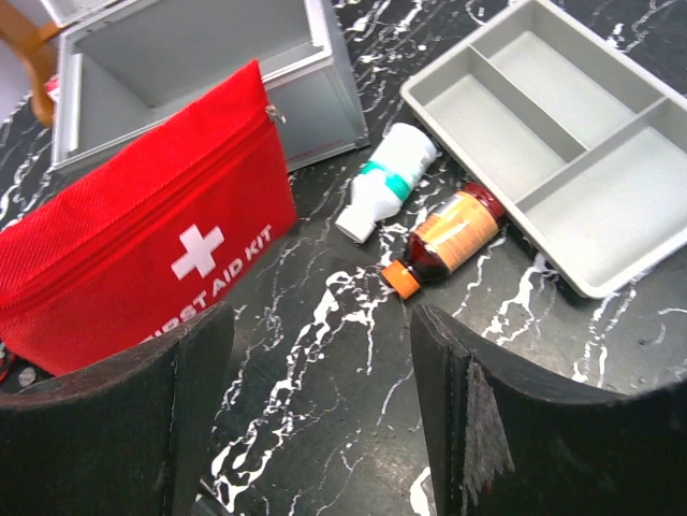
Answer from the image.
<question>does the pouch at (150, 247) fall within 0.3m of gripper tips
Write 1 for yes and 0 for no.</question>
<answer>1</answer>
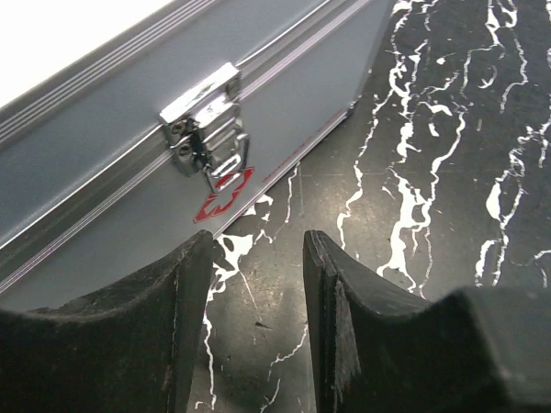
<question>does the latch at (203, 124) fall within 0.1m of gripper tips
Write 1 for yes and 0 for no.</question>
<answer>1</answer>
